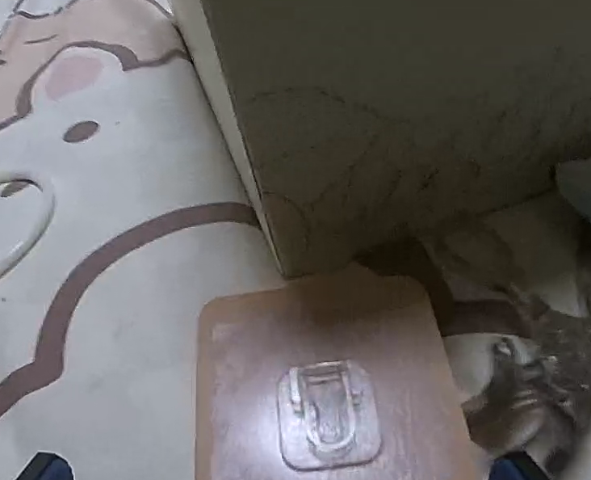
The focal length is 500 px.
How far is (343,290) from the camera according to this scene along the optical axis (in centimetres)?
13.2

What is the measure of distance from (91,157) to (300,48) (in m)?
0.152

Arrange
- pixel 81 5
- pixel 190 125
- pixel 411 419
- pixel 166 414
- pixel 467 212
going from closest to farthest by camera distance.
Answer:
pixel 411 419, pixel 166 414, pixel 467 212, pixel 190 125, pixel 81 5

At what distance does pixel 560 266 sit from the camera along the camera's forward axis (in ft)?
0.464

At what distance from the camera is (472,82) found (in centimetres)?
12.3

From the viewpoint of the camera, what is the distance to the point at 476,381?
0.120 metres

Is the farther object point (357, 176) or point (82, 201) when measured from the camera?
point (82, 201)

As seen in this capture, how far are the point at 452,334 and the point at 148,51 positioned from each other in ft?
0.866

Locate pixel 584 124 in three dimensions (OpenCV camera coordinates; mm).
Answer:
(98, -43, 146)

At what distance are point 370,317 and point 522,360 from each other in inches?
1.71

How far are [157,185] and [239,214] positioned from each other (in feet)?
0.140

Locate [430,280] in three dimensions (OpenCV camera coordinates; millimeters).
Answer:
(41, 11, 146)

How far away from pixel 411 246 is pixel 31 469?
127mm

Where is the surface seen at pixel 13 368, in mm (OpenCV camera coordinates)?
(-92, 39, 139)

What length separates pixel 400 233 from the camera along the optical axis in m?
0.158

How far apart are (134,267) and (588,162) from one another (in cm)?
16.3

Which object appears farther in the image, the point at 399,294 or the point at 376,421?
the point at 399,294

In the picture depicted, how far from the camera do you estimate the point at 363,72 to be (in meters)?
0.113

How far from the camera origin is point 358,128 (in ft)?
0.409

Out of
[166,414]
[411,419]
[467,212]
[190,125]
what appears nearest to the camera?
[411,419]

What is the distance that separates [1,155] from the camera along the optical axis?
0.238 meters

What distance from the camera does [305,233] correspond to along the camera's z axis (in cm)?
14.6

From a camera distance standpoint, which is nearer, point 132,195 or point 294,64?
point 294,64
